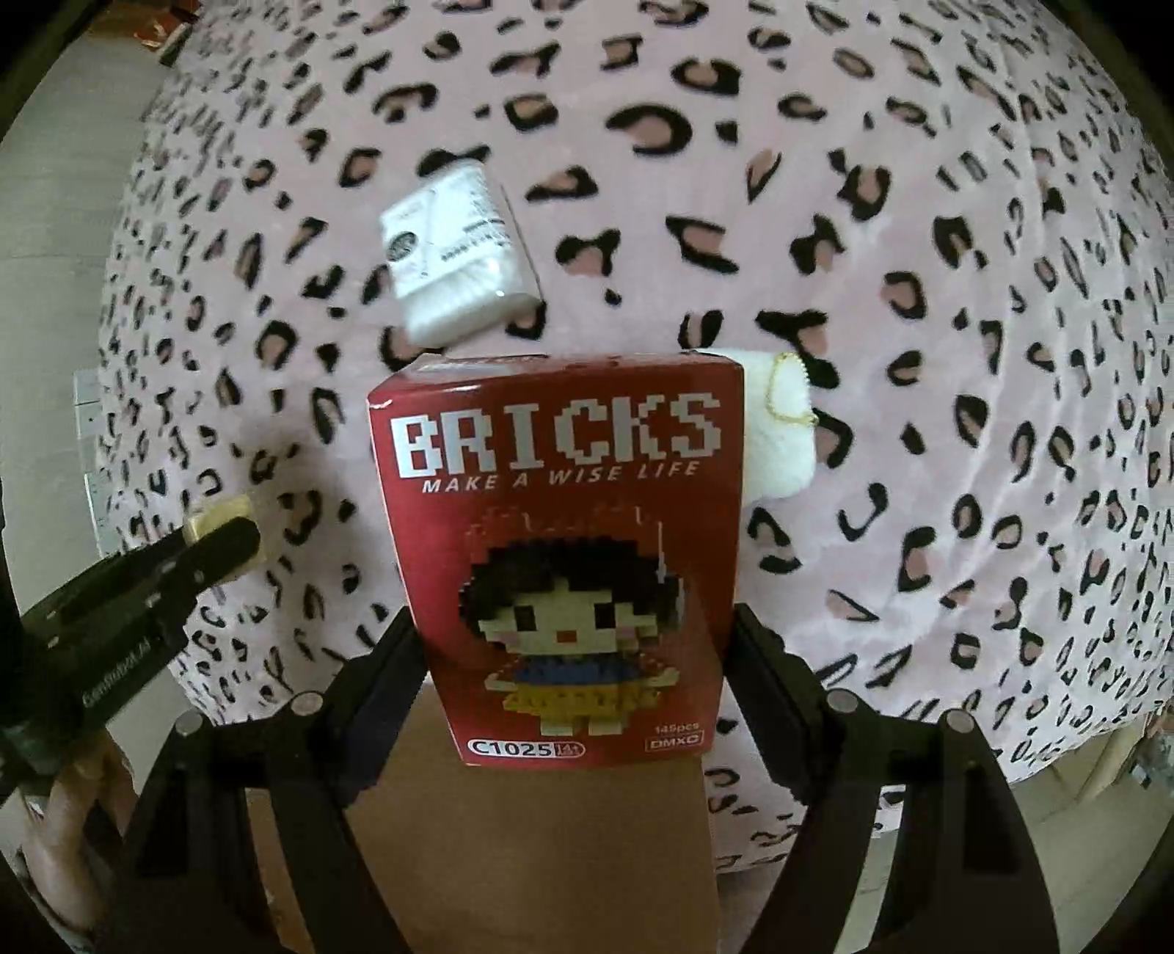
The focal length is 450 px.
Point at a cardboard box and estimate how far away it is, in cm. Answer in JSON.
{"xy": [564, 505], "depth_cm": 9.0}
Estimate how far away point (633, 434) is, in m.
0.09
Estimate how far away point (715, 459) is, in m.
0.09
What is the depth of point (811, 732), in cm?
6.8
